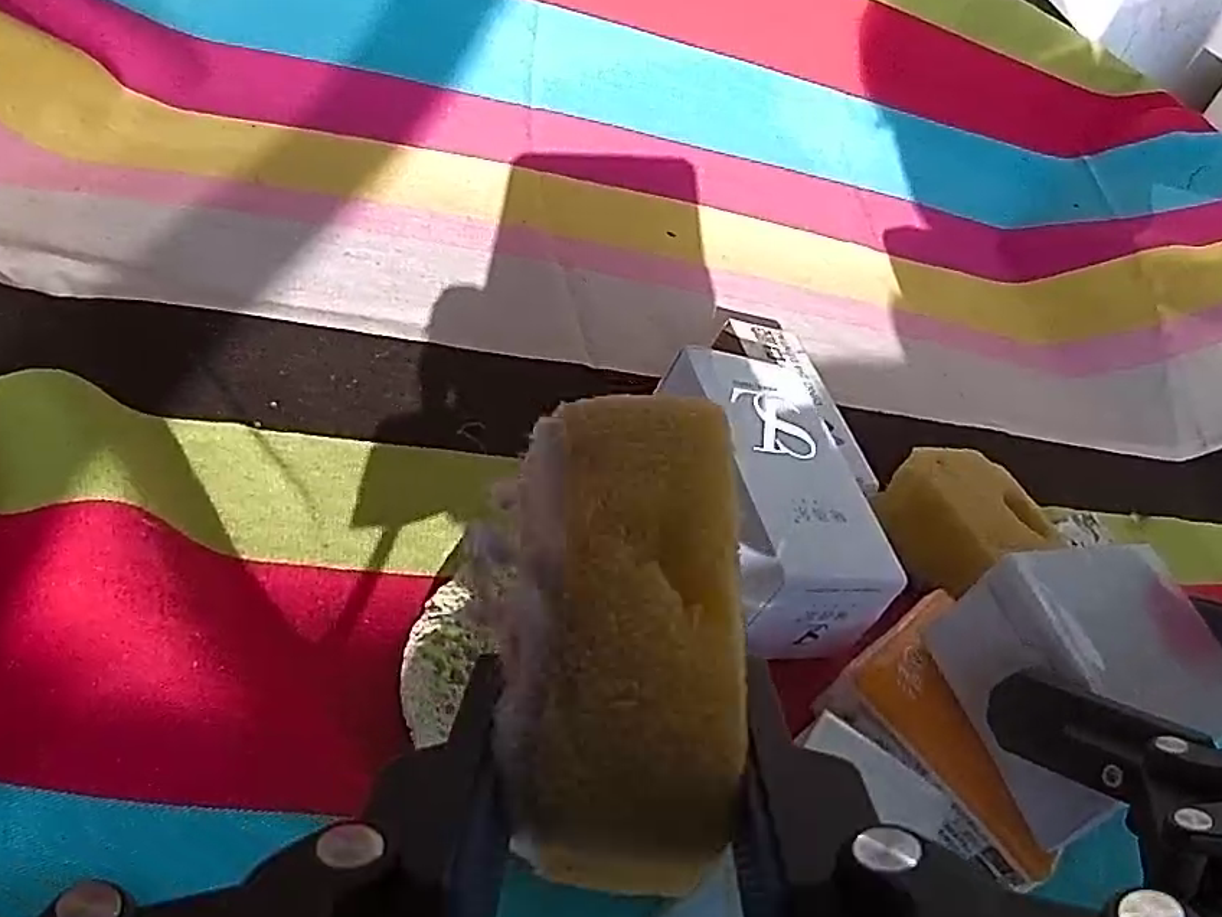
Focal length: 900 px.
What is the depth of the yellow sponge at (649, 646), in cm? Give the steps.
Actual size ≈ 2.9 cm
Edge pixels: (500, 646), (744, 646)
Size in the image = 744 − 500 = 244 px
Distance = focal length × actual size / size in the image = 900 × 2.9 / 244 = 10.7 cm
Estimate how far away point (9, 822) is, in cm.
12.4
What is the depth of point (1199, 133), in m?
0.485
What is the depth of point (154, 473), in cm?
18.7
